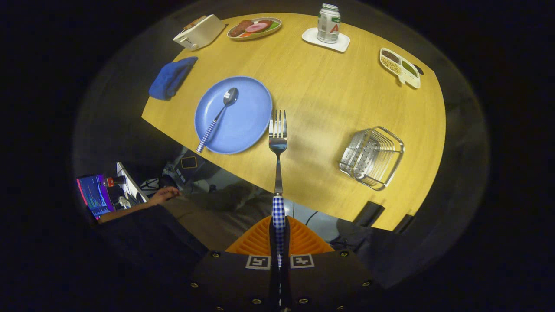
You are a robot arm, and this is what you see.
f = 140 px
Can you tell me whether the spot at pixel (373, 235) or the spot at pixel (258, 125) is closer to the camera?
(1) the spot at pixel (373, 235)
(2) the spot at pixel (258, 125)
(2) the spot at pixel (258, 125)
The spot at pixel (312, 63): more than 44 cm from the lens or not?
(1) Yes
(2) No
(2) No
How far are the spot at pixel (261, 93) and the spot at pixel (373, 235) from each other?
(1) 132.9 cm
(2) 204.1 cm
(1) 132.9 cm
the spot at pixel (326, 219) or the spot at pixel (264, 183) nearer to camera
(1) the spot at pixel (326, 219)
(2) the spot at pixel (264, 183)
(2) the spot at pixel (264, 183)
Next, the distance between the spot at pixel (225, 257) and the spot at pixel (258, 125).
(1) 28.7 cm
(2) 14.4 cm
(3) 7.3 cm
(1) 28.7 cm
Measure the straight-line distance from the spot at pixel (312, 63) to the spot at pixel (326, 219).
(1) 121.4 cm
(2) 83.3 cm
(1) 121.4 cm
